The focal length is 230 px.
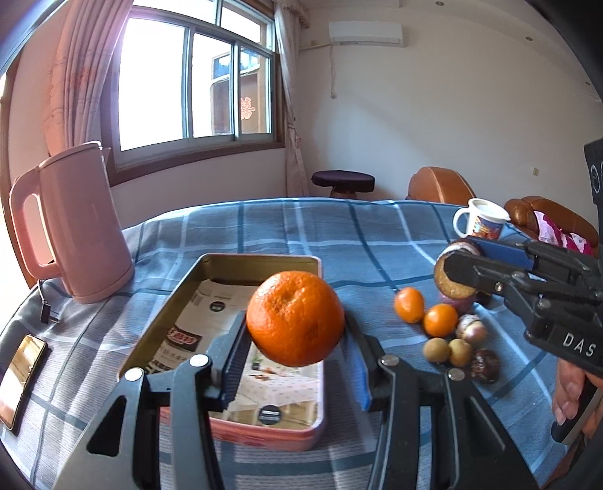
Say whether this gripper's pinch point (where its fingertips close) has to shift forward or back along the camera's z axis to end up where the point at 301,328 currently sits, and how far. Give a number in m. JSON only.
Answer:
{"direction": "back", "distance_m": 0.041}

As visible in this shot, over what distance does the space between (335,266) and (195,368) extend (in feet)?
0.908

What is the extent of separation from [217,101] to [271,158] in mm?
812

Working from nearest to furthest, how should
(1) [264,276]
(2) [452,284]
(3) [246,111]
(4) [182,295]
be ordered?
(2) [452,284] → (4) [182,295] → (1) [264,276] → (3) [246,111]

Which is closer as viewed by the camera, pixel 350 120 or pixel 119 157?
pixel 119 157

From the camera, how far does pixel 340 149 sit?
90.92 inches

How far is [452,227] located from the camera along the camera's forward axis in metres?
0.424

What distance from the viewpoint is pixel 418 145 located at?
77.29 inches

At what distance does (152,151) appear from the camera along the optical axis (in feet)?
3.220

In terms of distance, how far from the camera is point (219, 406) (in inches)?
2.49

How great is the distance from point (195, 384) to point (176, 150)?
1.439 metres

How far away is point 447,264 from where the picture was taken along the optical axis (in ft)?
0.373

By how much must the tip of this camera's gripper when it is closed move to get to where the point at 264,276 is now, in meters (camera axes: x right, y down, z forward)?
(-0.038, -0.011, 0.158)

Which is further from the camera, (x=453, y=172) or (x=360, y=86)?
(x=360, y=86)

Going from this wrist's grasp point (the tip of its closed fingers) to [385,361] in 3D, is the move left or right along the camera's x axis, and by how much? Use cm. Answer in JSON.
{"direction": "right", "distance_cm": 3.4}

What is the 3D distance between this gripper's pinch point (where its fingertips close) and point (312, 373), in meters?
0.084

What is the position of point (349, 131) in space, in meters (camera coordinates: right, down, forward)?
(0.593, -1.373, 2.181)

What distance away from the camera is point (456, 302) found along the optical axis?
207 mm

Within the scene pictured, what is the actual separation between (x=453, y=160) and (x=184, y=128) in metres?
2.501

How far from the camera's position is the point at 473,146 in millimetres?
1694

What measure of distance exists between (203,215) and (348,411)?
1.245ft

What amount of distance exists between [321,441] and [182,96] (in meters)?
1.641

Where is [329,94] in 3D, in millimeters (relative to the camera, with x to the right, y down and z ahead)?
(376, -1791, 2043)

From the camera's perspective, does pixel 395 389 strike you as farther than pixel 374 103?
No

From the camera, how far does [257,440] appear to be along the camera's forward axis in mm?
109

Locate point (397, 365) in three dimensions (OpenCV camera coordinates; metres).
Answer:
(0.038, 0.039, 0.072)

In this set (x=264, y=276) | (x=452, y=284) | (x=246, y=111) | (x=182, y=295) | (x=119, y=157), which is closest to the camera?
(x=452, y=284)
